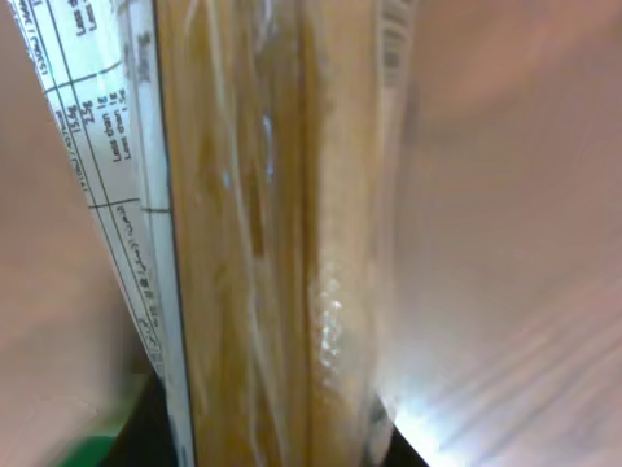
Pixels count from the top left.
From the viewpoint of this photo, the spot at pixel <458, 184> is 20.9 cm away.
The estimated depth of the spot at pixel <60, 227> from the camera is 21.4 cm.
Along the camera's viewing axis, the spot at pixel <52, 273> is 21.6 cm out.
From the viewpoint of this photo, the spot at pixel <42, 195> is 21.2 cm away.
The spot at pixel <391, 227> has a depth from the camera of 21.0 cm.
